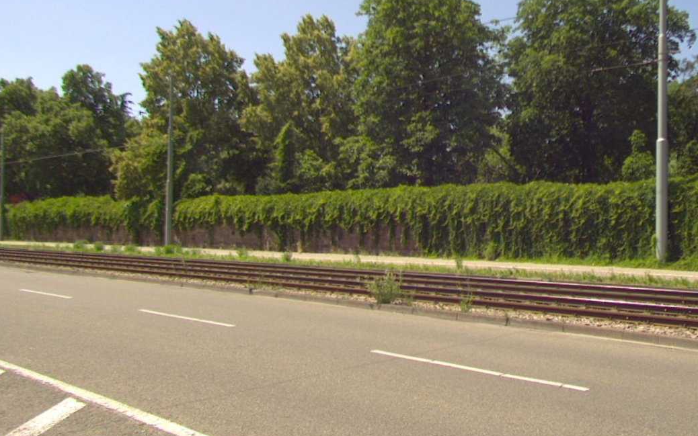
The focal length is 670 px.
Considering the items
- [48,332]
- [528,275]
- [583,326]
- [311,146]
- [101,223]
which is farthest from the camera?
[101,223]

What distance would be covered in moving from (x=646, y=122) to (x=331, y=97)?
20021mm

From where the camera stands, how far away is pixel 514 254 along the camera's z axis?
24.5 m

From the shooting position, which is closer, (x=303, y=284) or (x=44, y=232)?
(x=303, y=284)

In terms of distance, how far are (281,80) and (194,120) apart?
22.7ft

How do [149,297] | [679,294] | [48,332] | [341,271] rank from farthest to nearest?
[341,271] → [149,297] → [679,294] → [48,332]

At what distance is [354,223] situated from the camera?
31.6m

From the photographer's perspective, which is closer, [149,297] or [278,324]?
[278,324]

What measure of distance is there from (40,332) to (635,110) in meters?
30.7

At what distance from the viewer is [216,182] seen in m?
45.1

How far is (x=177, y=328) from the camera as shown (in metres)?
10.4

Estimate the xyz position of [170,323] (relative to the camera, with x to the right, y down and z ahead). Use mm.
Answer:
(-2673, 1569, 10745)

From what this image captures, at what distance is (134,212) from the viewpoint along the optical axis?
155 ft

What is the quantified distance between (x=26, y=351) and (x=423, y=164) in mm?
24261

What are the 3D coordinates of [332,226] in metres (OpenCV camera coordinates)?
(-0.69, 0.36, 32.29)

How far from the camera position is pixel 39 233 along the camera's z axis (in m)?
60.5

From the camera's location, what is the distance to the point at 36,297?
15.5 metres

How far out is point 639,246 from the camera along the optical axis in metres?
20.8

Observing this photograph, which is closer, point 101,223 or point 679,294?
point 679,294

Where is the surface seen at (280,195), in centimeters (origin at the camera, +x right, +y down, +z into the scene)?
(-372, -125, 3845)

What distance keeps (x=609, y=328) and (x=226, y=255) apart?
28851mm

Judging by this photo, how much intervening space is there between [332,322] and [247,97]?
39461 millimetres

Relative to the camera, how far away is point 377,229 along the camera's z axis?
30225mm
